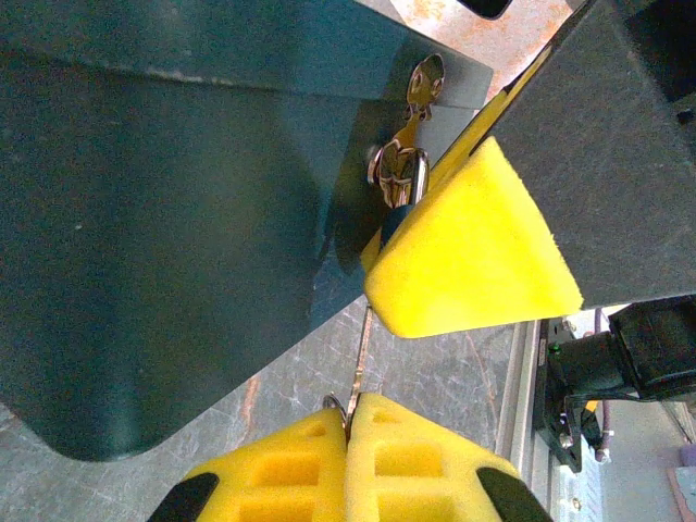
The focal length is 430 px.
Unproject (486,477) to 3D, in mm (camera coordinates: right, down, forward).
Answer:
(21, 31, 61)

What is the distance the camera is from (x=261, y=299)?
0.253ft

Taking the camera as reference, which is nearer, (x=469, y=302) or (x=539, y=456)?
(x=469, y=302)

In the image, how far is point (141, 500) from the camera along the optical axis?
0.145 m

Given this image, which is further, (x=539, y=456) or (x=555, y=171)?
(x=539, y=456)

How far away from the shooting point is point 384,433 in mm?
75

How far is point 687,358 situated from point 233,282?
0.418 metres

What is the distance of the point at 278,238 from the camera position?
0.074m

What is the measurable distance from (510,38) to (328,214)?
643 mm

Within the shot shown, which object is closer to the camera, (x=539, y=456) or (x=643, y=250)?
(x=643, y=250)

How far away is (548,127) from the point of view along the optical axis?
71 millimetres

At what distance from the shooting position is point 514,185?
73mm

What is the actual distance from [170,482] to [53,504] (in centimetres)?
3.6

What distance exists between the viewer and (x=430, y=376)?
0.968 feet

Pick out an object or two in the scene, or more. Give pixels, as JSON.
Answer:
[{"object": "key", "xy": [364, 348]}, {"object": "dark blue box", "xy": [163, 218]}]

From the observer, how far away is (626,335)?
38.5 cm

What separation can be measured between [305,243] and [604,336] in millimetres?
426

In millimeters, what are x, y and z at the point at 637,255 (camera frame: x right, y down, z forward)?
(49, -1, 70)
